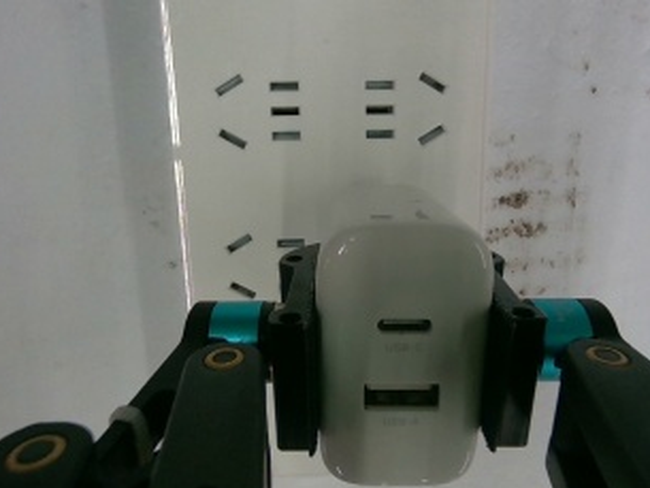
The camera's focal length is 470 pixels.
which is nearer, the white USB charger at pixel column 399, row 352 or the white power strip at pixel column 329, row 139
the white USB charger
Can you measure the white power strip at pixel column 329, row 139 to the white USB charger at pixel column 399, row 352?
66 millimeters
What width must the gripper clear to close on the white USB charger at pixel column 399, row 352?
28 millimeters
